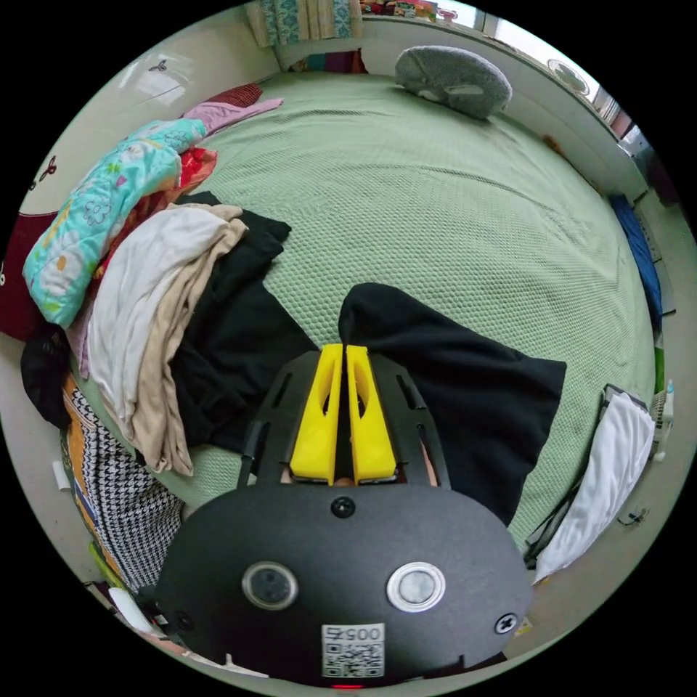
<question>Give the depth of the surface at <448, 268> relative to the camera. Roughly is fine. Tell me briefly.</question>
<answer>Looks like 20 cm.</answer>
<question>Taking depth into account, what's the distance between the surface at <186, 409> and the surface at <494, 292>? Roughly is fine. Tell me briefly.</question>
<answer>Close to 37 cm.</answer>
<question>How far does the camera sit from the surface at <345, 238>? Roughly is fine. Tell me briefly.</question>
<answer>21 cm or so.</answer>
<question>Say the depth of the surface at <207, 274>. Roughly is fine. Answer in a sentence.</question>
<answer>It's 16 cm away.</answer>
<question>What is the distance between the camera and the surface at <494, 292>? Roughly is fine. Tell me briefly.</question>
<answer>Around 20 cm.</answer>
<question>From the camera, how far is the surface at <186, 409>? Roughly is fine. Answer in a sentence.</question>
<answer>The camera is 16 cm from the surface at <186, 409>.</answer>
